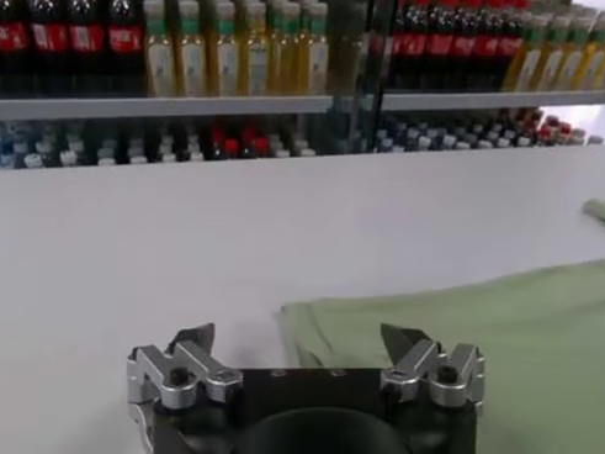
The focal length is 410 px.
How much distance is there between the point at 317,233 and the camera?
1.164 feet

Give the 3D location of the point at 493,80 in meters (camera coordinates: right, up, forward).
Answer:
(0.525, 0.402, 1.160)

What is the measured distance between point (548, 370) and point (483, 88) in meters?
1.080

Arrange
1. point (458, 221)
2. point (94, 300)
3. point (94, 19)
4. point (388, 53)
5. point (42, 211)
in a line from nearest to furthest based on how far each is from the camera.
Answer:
1. point (94, 300)
2. point (42, 211)
3. point (458, 221)
4. point (94, 19)
5. point (388, 53)

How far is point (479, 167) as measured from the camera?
51.2 centimetres

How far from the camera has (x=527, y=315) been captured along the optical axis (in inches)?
11.64

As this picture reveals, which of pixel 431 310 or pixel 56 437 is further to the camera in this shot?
pixel 431 310

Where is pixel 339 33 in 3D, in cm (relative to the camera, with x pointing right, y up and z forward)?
(8.3, 43.9, 94.0)

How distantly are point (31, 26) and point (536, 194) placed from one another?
912mm

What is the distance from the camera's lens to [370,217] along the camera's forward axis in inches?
15.28

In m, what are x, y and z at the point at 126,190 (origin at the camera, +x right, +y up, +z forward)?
(-0.172, 0.035, 0.385)

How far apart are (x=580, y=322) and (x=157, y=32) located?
87.6 centimetres

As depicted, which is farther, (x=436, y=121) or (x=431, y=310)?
(x=436, y=121)

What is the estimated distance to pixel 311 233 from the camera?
35.4 cm

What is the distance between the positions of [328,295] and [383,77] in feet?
2.473

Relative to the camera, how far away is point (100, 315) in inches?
9.91

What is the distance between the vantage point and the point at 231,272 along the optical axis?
302 millimetres

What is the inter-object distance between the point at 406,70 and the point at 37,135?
95.6 cm

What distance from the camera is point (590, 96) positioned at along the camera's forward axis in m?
1.245

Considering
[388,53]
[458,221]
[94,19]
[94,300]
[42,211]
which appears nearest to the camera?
[94,300]

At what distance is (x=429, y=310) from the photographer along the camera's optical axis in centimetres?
28.7

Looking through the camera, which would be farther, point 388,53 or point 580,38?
point 580,38

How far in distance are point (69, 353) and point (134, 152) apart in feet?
2.796
